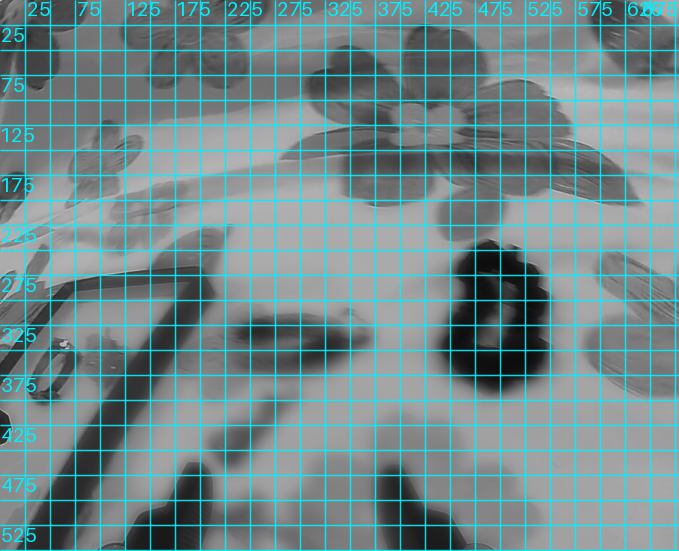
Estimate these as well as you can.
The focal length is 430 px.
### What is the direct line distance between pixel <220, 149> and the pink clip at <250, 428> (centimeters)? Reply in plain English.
The 3D distance between pixel <220, 149> and the pink clip at <250, 428> comes to 36 centimeters.

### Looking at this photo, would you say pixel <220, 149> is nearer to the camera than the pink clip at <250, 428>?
no

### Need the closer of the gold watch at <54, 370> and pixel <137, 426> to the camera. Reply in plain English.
In the comparison between the gold watch at <54, 370> and pixel <137, 426>, the closer to the camera is pixel <137, 426>.

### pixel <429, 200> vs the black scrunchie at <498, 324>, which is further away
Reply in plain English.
For pixel <429, 200> versus the black scrunchie at <498, 324>, the deeper object is pixel <429, 200>.

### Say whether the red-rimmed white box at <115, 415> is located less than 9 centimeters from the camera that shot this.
no

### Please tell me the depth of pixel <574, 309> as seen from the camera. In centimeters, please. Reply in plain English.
Seen from the camera, pixel <574, 309> lies at a depth of 22 centimeters.

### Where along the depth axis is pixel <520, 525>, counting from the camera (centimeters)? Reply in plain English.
The camera depth at pixel <520, 525> is 14 centimeters.

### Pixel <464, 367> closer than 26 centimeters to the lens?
yes

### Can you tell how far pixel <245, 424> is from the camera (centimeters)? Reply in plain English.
The distance from the camera to pixel <245, 424> is 21 centimeters.

